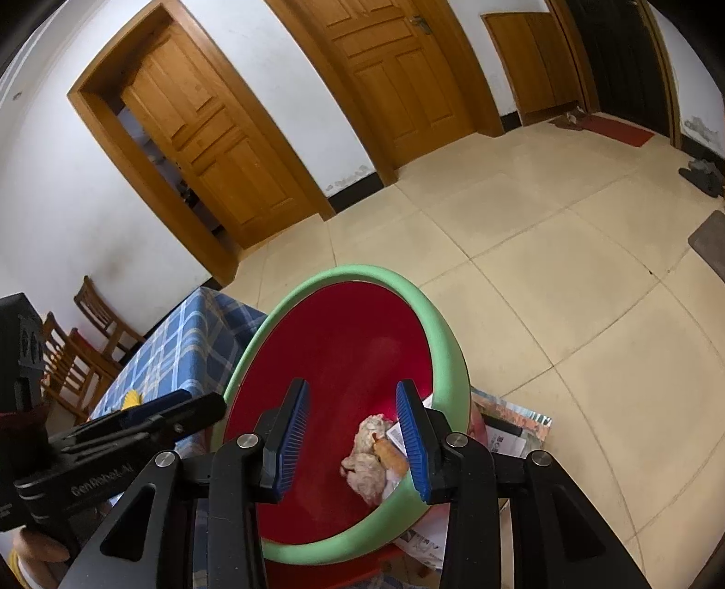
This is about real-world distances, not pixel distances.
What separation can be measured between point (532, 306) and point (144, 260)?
90.94 inches

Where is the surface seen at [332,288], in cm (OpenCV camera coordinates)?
(-2.8, -0.6, 27.1)

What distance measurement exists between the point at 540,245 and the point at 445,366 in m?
0.943

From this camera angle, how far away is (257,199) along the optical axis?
75.85 inches

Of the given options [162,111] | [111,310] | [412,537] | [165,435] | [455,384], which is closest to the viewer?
[165,435]

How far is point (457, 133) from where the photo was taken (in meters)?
1.803

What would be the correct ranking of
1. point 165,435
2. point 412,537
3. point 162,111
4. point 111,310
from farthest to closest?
point 111,310, point 162,111, point 412,537, point 165,435

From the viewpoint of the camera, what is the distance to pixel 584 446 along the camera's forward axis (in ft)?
1.352

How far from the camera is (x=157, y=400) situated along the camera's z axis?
15.8cm

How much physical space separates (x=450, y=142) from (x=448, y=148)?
12.4 centimetres

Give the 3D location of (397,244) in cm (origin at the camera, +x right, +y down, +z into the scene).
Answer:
(15.6, -22.3, 125.7)

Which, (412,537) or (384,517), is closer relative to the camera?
(384,517)

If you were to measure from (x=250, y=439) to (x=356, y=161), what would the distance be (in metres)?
1.781

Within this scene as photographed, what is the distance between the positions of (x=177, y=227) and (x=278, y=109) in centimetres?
100.6

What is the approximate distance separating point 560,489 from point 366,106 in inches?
78.20

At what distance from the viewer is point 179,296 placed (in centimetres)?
191.3

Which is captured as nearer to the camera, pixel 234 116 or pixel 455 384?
pixel 455 384

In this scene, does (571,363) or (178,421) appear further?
(571,363)

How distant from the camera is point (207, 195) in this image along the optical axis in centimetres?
188.6

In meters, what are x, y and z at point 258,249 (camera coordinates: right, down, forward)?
(-0.799, -0.357, 2.093)

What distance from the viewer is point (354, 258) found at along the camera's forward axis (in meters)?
1.353

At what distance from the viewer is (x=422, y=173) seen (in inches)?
65.31

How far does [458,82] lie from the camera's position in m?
1.536
